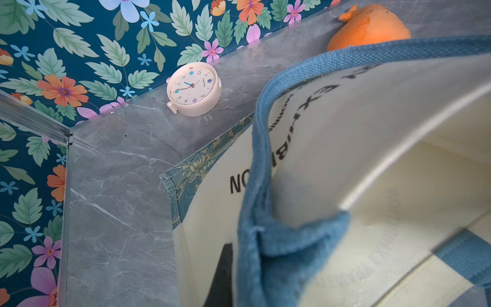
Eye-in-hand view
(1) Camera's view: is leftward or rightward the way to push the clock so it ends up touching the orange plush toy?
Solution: Rightward
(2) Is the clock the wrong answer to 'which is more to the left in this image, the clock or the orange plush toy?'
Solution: No
